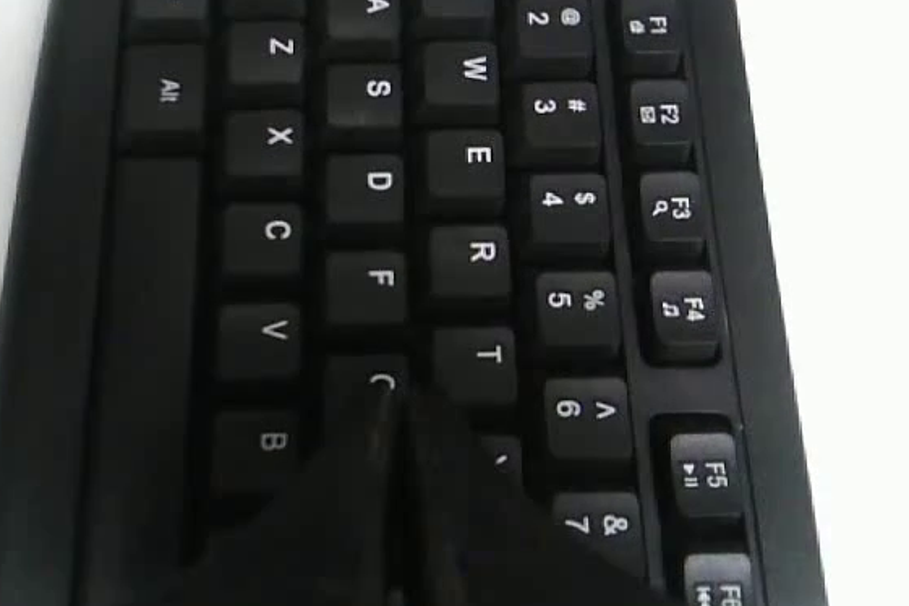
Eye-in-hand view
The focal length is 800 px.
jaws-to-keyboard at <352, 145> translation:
Left by 0.8 centimeters, up by 4.0 centimeters and forward by 5.2 centimeters.
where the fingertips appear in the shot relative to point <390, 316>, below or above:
Below.
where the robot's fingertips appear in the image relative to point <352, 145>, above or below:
Below.
